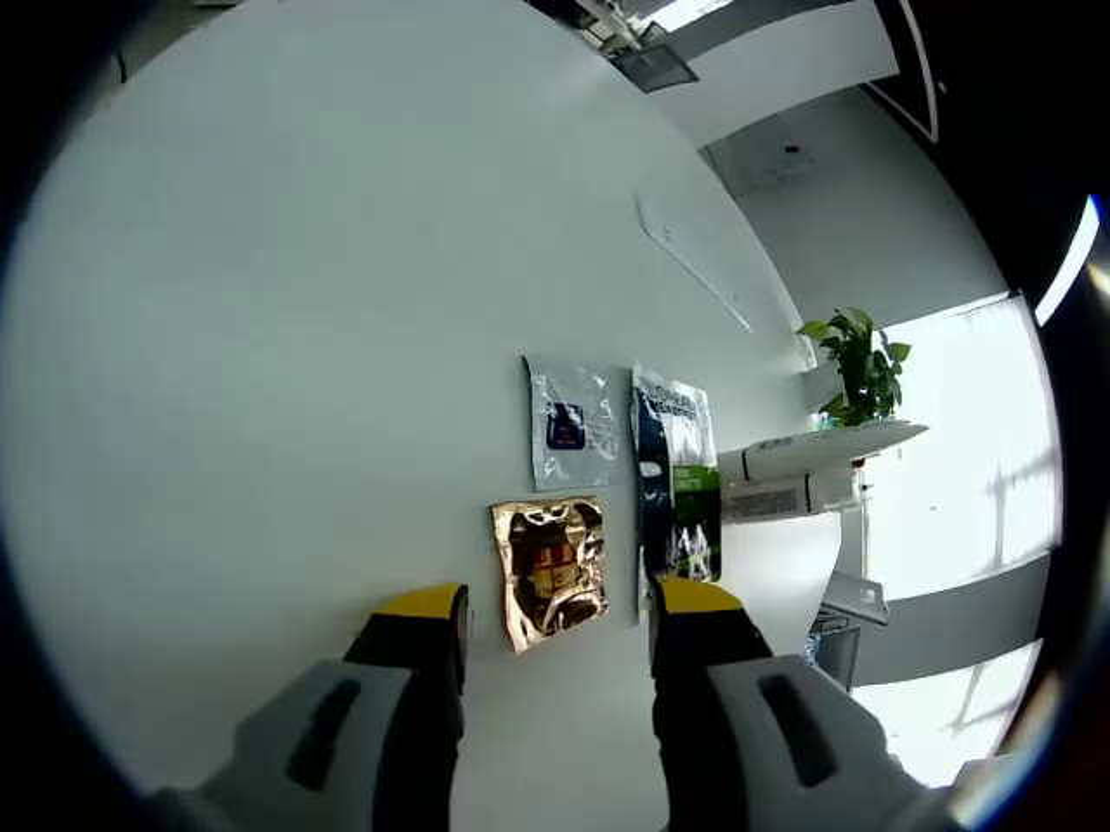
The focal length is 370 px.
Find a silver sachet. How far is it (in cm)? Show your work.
Pixel: (571, 422)
Opposite edges: (570, 362), (577, 488)
Size in the image = √((577 − 570)² + (488 − 362)²) = 126 px
Real size ≈ 6.5 cm
Distance = focal length × real size ÷ size in the image = 370 × 6.5 ÷ 126 = 19.1 cm
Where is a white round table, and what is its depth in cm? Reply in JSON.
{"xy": [261, 345], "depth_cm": 8.9}
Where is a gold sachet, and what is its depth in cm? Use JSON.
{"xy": [552, 569], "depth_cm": 15.0}
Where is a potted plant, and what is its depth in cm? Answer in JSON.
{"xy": [848, 338], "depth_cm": 77.2}
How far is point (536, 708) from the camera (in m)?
0.129
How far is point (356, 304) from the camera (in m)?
0.117
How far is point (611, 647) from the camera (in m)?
0.168
